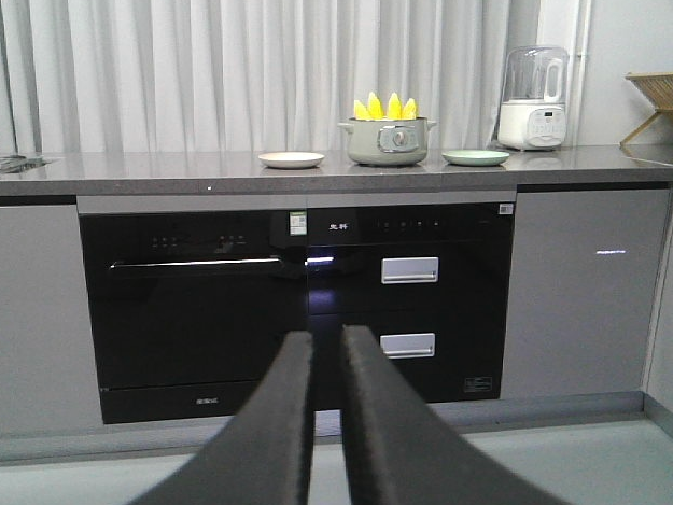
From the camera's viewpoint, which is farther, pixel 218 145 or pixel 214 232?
pixel 218 145

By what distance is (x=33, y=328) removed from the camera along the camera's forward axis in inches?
57.15

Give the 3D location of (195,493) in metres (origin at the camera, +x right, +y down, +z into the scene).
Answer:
(-0.016, 0.028, 0.063)

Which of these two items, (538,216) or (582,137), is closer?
(538,216)

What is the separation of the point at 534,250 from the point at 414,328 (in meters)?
0.410

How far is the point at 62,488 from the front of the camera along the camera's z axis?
4.972 feet

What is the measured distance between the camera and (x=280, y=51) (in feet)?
6.477

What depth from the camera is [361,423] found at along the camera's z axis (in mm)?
83

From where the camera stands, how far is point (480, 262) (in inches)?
61.11

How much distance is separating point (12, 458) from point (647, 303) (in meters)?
1.950

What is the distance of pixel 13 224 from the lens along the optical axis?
3.733 ft

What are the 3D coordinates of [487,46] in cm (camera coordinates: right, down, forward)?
(57.6, -78.8, 204.3)

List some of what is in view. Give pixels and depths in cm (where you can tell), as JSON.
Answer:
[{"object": "counter", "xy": [155, 168]}, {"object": "grey-green pot", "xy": [388, 141], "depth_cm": 157.7}]

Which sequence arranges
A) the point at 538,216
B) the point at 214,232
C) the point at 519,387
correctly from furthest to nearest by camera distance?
the point at 519,387, the point at 538,216, the point at 214,232

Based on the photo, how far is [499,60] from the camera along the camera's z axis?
6.748ft

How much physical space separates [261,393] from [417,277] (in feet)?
4.854

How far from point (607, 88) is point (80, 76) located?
196.9 centimetres

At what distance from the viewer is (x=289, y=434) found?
77 millimetres
